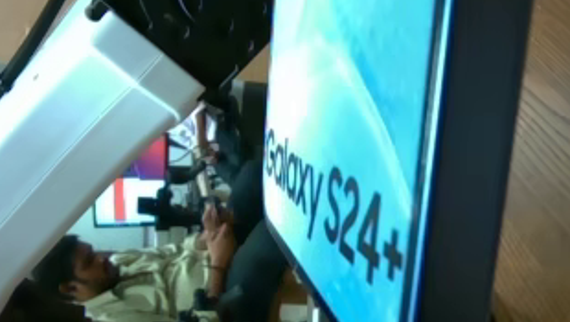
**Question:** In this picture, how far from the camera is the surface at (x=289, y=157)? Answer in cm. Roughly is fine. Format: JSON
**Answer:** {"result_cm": 10}

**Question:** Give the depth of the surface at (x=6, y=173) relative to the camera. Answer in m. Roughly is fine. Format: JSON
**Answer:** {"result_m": 0.28}

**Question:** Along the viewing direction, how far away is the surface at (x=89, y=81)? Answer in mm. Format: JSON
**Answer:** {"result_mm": 261}

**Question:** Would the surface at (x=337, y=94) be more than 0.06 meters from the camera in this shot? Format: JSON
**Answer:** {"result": true}

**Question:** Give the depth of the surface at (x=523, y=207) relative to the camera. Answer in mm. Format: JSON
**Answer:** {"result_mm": 489}

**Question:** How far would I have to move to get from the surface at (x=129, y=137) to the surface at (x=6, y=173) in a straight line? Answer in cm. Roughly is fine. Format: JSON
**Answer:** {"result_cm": 6}

